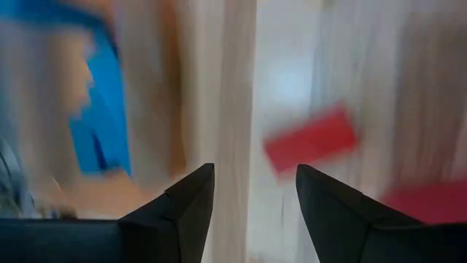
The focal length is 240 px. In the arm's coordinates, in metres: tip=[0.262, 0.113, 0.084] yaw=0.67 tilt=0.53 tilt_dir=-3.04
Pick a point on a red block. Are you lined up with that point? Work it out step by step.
Red block: pixel (311, 139)
Spot straight below the gripper: (289, 155)
Offset right in the picture ≈ 0.015 m
Offset up in the picture ≈ 0.012 m
Picture right, in the arm's axes = (cos(yaw), sin(yaw)) = (cos(0.67), sin(0.67)) = (0.784, 0.621)
Picture up, in the arm's axes = (-sin(yaw), cos(yaw)) = (-0.621, 0.784)
Move = offset right × picture right + offset up × picture up = 0.015 × (0.784, 0.621) + 0.012 × (-0.621, 0.784) = (0.004, 0.019) m
New position = tip + move = (0.262, 0.113) + (0.004, 0.019) = (0.266, 0.132) m
Length of the move = √(0.004² + 0.019²) = 0.019 m
Lined up (within 0.02 m)? 0.019 < 0.02, so yes
